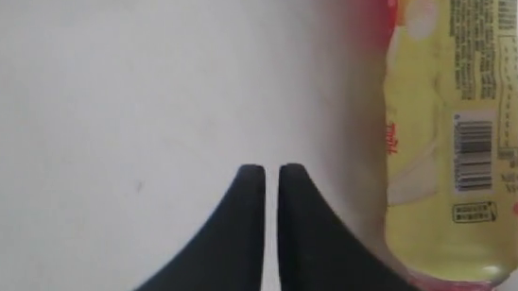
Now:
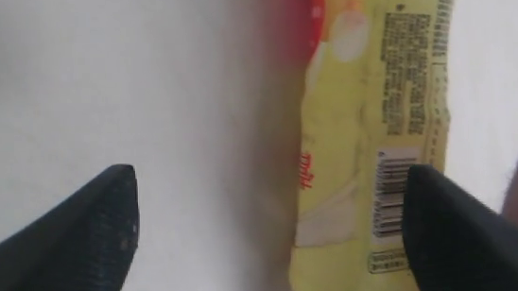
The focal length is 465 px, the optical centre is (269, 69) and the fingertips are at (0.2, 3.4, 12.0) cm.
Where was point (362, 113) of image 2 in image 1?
[437, 82]
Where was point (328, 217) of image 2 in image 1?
[413, 176]
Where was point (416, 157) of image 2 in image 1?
[491, 120]
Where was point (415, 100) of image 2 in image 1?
[485, 68]
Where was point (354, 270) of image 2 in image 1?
[440, 221]
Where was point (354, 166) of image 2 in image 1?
[433, 130]
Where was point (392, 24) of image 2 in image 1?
[458, 3]
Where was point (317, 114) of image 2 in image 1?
[396, 88]
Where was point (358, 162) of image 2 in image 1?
[436, 125]
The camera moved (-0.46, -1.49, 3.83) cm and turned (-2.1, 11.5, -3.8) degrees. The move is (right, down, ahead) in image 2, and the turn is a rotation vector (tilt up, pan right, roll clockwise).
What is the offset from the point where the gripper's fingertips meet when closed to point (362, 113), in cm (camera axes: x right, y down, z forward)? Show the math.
In image 1: (437, 82)
Lens distortion: small
Without the rotation = (437, 82) rotated by (2.1, -11.5, 3.8) degrees = (337, 72)
Parallax in y = 72 - 113 = -41 px
Pixels from centre = 72 - 69 = 3 px
Depth = (focal length * move down - pixels from centre * move ahead) / parallax = (465 * (-1.49) - 3 * 3.83) / (-41) = (-692.85 - 11.49) / (-41) = -704.34 / (-41) = 17.2 cm
Right of the camera = (x - centre x) * depth / focal length = (362 - 269) * 17.2 / 465 = 3.4 cm
Down from the camera = (y - centre y) * depth / focal length = (113 - 69) * 17.2 / 465 = 1.6 cm
From the fingertips = (right, down, depth) - fingertips = (3.4, 1.6, 17.2) - (0.2, 3.4, 12.0) = (3.2, -1.8, 5.2) cm
Between the fingers? no
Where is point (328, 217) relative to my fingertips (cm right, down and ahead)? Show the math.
In image 1: (413, 176)
Lens distortion: small
Without the rotation = (413, 176) rotated by (2.1, -11.5, 3.8) degrees = (308, 160)
Parallax in y = 160 - 217 = -57 px
Pixels from centre = 160 - 69 = 91 px
Depth = (focal length * move down - pixels from centre * move ahead) / parallax = (465 * (-1.49) - 91 * 3.83) / (-57) = (-692.85 - 348.53) / (-57) = -1041.38 / (-57) = 18.3 cm
Right of the camera = (x - centre x) * depth / focal length = (328 - 269) * 18.3 / 465 = 2.3 cm
Down from the camera = (y - centre y) * depth / focal length = (217 - 69) * 18.3 / 465 = 5.8 cm
From the fingertips = (right, down, depth) - fingertips = (2.3, 5.8, 18.3) - (0.2, 3.4, 12.0) = (2.1, 2.4, 6.3) cm
Between the fingers? no
